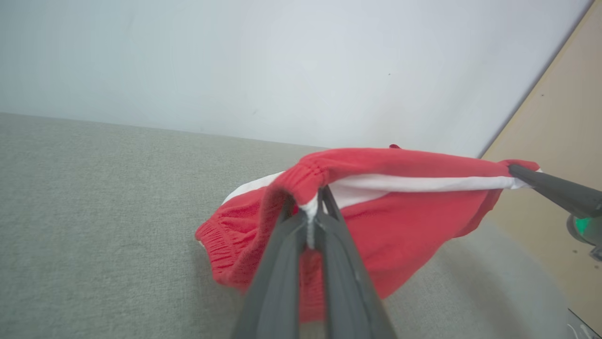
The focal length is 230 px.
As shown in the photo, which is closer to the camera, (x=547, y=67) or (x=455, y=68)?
(x=455, y=68)

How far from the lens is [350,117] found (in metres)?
0.738

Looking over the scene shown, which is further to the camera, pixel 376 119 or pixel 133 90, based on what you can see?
pixel 376 119

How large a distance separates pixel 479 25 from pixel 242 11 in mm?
761

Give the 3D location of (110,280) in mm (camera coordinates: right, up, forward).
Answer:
(-140, -74, 160)

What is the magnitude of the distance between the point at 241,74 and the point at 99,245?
0.472 meters

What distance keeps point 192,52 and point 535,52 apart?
1.330 meters

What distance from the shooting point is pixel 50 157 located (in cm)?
23.0

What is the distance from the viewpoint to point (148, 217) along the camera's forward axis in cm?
21.2

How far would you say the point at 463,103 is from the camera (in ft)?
2.961

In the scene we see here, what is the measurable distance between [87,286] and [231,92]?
493 mm

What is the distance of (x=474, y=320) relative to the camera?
0.269m

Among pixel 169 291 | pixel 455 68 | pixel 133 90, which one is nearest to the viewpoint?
pixel 169 291

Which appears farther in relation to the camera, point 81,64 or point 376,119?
point 376,119

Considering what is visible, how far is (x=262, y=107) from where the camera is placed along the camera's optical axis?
604 mm

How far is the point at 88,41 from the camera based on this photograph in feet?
1.284

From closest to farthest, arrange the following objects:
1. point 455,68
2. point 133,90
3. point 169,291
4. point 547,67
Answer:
point 169,291 → point 133,90 → point 455,68 → point 547,67

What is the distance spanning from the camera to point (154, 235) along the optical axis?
0.200 metres

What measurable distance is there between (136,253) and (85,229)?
4.9 cm

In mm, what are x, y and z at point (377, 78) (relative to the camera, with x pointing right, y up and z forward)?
(235, 313, 695)

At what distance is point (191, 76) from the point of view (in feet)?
1.625

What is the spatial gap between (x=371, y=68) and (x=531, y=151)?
823 mm

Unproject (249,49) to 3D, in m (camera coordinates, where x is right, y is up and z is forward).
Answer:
(-0.117, 0.298, 0.514)
